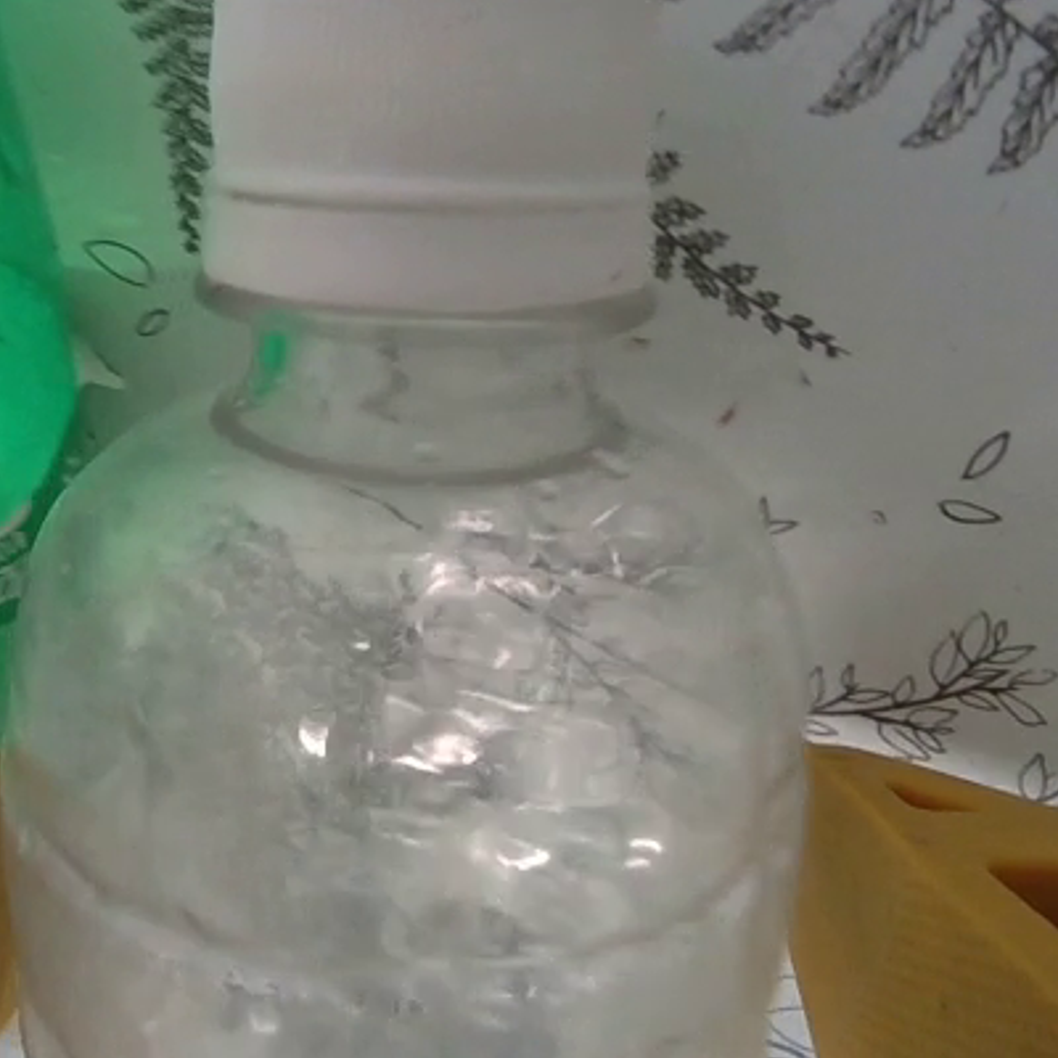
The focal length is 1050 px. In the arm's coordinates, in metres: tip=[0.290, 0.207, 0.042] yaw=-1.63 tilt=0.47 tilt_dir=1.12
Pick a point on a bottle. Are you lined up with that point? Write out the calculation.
Bottle: at (406, 744)
Where the gripper would land: (400, 803)
Gap right in the image: about 0.006 m
Gap up in the image: about 0.014 m
Image right, in the arm's axes = (cos(yaw), sin(yaw)) = (cos(-1.63), sin(-1.63)) = (-0.059, -0.998)
Image up, in the arm's axes = (-sin(yaw), cos(yaw)) = (0.998, -0.059)
Move = gap right * image right + gap up * image up = 0.006 * (-0.059, -0.998) + 0.014 * (0.998, -0.059) = (0.014, -0.007) m
New position = tip + move = (0.290, 0.207) + (0.014, -0.007) = (0.304, 0.200) m
Length of the move = sqrt(0.014^2 + (-0.007)^2) = 0.016 m
Lined up (within 0.02 m)? 0.016 < 0.02, so yes
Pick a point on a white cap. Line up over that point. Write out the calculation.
White cap: at (435, 101)
Where the gripper would land: (400, 803)
Gap right in the image: about 0.005 m
Gap up in the image: about 0.059 m
Image right, in the arm's axes = (cos(yaw), sin(yaw)) = (cos(-1.63), sin(-1.63)) = (-0.059, -0.998)
Image up, in the arm's axes = (-sin(yaw), cos(yaw)) = (0.998, -0.059)
Move = gap right * image right + gap up * image up = 0.005 * (-0.059, -0.998) + 0.059 * (0.998, -0.059) = (0.059, -0.008) m
New position = tip + move = (0.290, 0.207) + (0.059, -0.008) = (0.349, 0.199) m
Length of the move = sqrt(0.059^2 + (-0.008)^2) = 0.060 m
Already lined up (within 0.02 m)? 0.060 >= 0.02, so no
